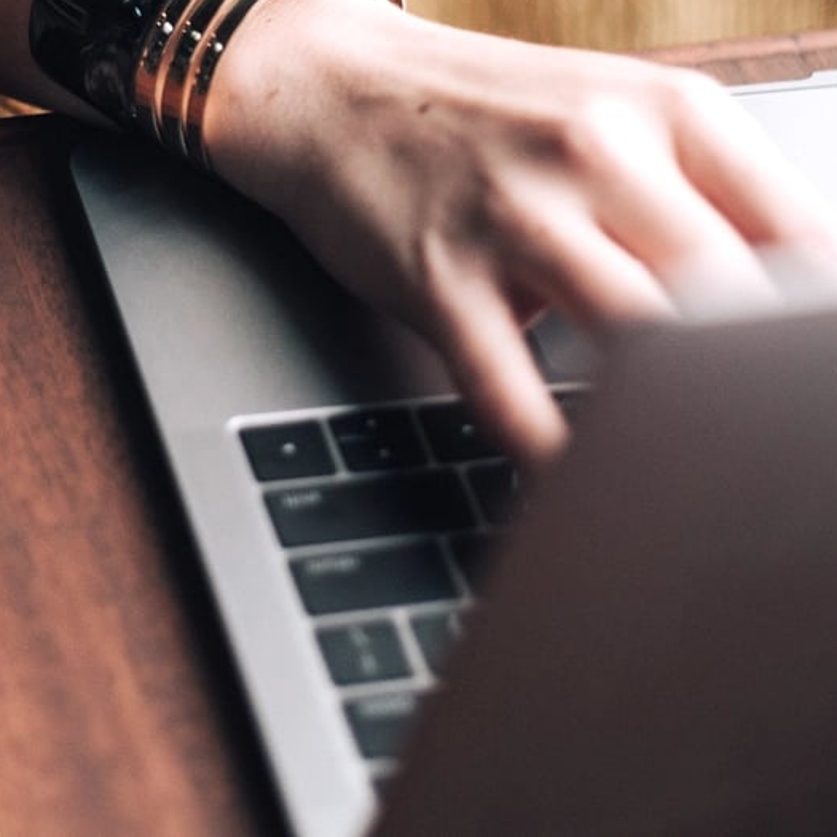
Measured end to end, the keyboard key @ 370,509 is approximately 3.8 centimeters.
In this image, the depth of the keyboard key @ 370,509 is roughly 46.5 centimeters.
